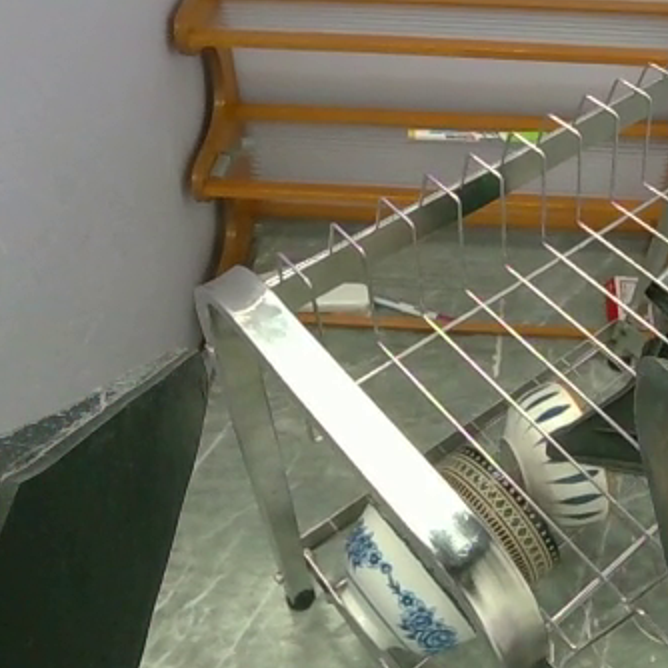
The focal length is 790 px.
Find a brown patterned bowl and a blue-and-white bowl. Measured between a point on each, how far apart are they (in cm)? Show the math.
Brown patterned bowl: at (511, 515), depth ≈ 56.3 cm
Blue-and-white bowl: at (397, 585), depth ≈ 50.9 cm
Offset in the image plane ≈ 8.5 cm
Depth offset = 56.3 − 50.9 = 5.4 cm
Total distance = √(offset in the image plane² + depth offset²) = √(8.5² + 5.4²) = 10.1 cm
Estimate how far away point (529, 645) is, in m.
0.245
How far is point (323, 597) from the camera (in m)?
0.634
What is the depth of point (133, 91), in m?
0.623
